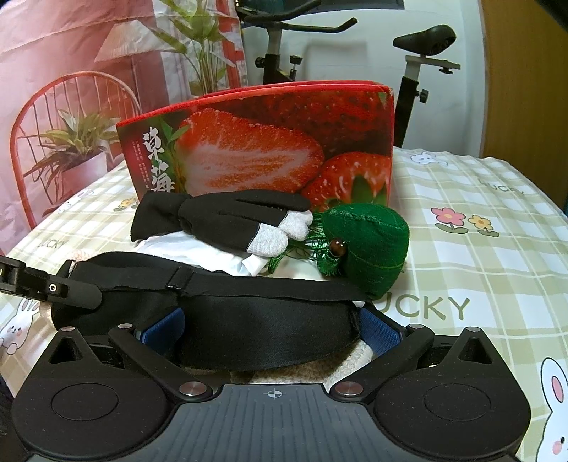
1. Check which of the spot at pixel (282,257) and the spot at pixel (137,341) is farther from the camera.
The spot at pixel (282,257)
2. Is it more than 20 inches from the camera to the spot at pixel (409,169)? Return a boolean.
False
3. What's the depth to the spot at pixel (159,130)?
9.8 inches
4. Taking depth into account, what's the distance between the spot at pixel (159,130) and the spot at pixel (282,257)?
7.5 inches
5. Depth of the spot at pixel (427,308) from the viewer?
6.0 inches
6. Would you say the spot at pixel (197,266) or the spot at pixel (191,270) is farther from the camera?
The spot at pixel (197,266)
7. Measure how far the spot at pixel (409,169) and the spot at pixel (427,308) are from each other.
10.7 inches
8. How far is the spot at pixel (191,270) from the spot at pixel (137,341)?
3.4 inches
